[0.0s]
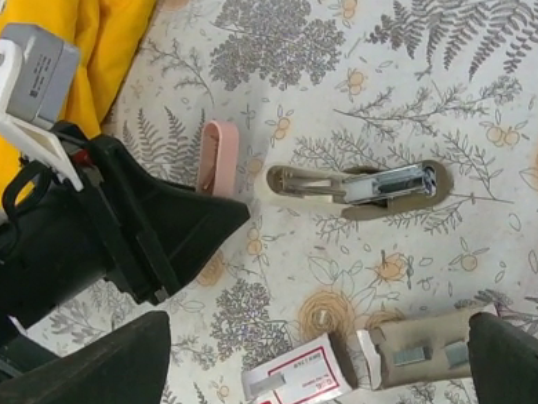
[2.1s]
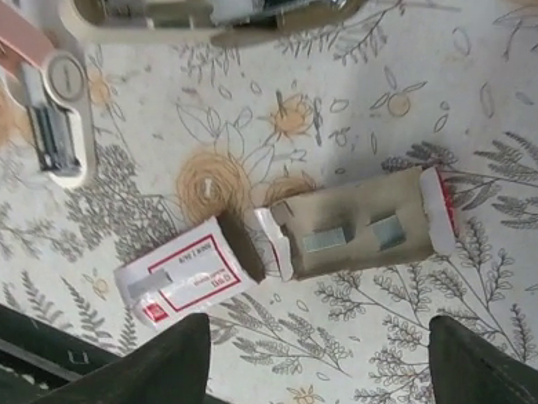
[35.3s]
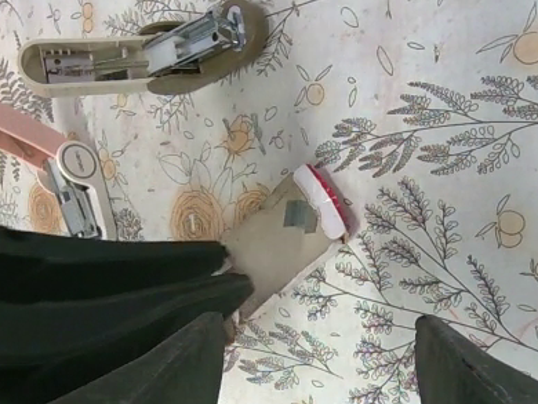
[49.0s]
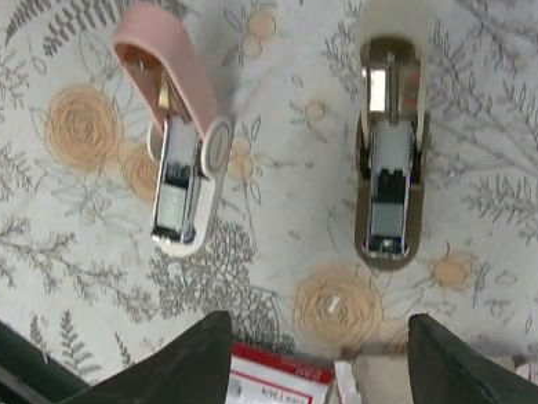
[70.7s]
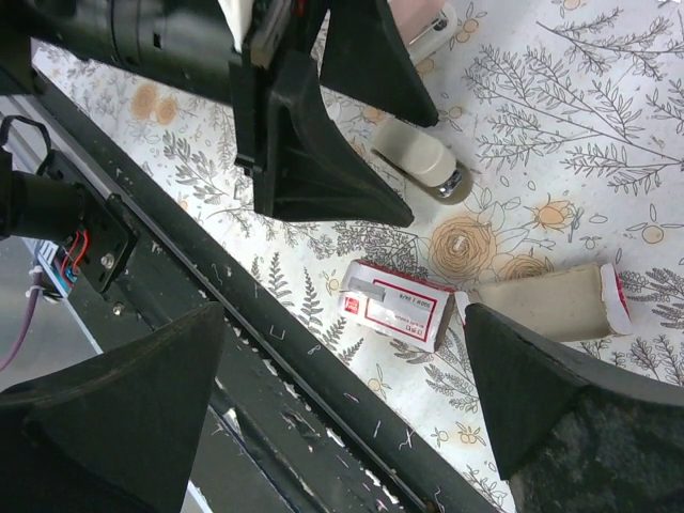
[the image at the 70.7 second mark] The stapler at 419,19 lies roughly 20.1 cm from the fingertips.
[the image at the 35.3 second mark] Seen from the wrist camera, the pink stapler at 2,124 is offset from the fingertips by 16.8 cm to the left.
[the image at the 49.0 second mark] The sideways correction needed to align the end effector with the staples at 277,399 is 1.8 cm to the left.
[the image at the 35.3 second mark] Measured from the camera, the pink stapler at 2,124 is 28.2 cm away.
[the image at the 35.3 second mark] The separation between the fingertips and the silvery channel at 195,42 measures 16.2 cm.
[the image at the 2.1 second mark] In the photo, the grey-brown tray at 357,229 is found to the right of the gripper.
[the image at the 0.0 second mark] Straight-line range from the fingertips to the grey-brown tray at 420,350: 16.6 cm.
